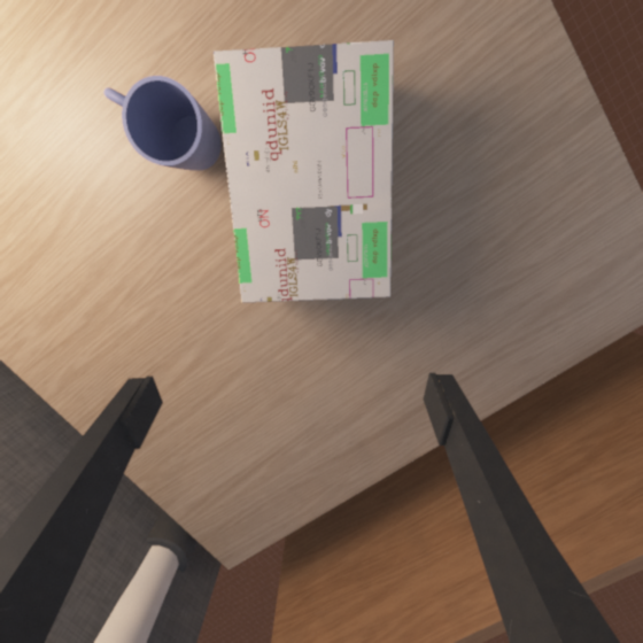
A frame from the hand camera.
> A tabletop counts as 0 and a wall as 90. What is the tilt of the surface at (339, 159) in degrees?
0 degrees
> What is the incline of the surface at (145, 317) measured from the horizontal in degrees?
0 degrees
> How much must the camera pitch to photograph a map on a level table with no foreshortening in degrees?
16 degrees
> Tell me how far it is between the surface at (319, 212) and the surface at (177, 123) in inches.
8 in
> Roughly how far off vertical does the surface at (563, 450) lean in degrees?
0 degrees
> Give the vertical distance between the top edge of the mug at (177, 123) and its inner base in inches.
3 in
